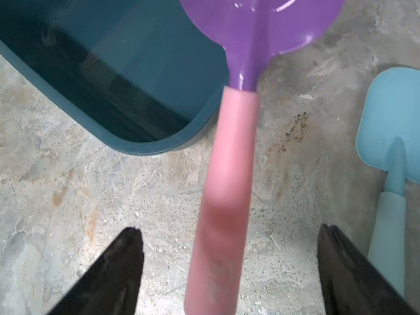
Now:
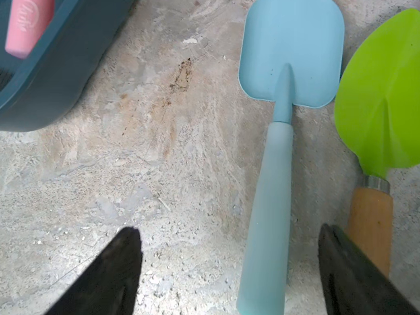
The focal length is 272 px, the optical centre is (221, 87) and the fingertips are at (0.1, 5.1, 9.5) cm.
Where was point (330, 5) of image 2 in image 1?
out of view
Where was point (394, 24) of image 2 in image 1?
out of view
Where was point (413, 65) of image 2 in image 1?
out of view
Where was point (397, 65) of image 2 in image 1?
out of view
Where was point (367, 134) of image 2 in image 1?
out of view
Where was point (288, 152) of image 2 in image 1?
[402, 223]
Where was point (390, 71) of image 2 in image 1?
out of view
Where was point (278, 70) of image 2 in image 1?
[389, 141]
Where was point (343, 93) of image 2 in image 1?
out of view
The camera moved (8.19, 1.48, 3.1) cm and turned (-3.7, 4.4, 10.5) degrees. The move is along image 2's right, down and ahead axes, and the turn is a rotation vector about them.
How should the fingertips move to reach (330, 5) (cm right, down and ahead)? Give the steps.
Same point in image 1: out of view, so can't triangulate
Estimated depth: about 20.2 cm
Right of the camera: about 8.1 cm
Down from the camera: about -5.7 cm
Offset = (right, down, depth) - fingertips = (8.1, -5.7, 20.2) - (0.1, 5.1, 9.5) = (8.0, -10.8, 10.7) cm
Between the fingers? no
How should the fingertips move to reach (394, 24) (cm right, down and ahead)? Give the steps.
Same point in image 1: out of view, so can't triangulate
Estimated depth: about 19.0 cm
Right of the camera: about 12.1 cm
Down from the camera: about -4.1 cm
Offset = (right, down, depth) - fingertips = (12.1, -4.1, 19.0) - (0.1, 5.1, 9.5) = (12.0, -9.2, 9.5) cm
Between the fingers? no
